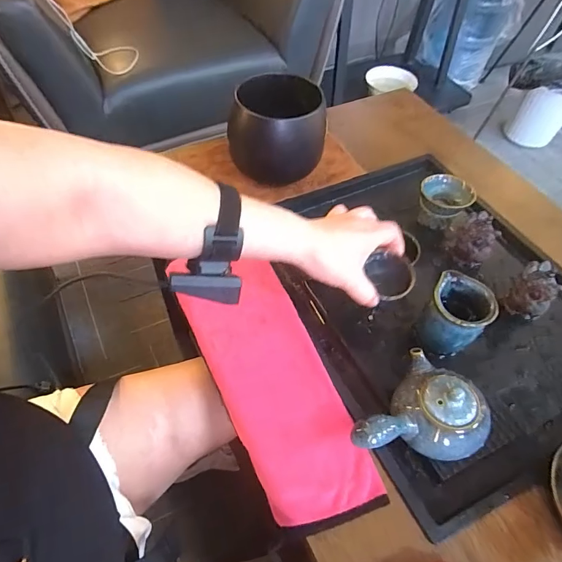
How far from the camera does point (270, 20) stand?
4.854 feet

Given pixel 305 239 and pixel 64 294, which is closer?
pixel 305 239

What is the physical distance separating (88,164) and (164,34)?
4.638 feet

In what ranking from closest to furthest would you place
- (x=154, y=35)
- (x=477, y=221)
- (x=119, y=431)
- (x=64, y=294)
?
(x=119, y=431) < (x=477, y=221) < (x=64, y=294) < (x=154, y=35)

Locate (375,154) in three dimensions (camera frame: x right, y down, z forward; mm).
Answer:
(169, -226, 775)

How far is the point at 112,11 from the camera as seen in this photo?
135.4cm

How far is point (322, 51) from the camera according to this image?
1.433 metres

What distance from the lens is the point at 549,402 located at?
0.463 m

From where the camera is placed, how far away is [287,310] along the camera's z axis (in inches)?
19.60

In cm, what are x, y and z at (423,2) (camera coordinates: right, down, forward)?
(57.1, -112.3, 182.1)

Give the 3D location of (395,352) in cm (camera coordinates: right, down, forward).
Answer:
(15.7, 10.3, 55.2)

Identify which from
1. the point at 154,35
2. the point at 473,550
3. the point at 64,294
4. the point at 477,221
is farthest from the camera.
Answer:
the point at 154,35

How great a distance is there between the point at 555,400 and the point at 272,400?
32.8cm

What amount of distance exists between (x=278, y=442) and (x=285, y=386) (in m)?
0.064

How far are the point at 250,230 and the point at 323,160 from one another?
1.252 feet

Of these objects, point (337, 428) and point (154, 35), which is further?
point (154, 35)

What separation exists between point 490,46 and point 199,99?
1293 mm

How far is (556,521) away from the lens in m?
0.372

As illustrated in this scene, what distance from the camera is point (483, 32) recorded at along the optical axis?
173.6cm

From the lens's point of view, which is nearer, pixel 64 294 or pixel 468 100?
pixel 64 294

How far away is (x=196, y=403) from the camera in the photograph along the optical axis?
0.494 meters

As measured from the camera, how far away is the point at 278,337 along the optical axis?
47.6 centimetres

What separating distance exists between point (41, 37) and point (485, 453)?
117.7cm
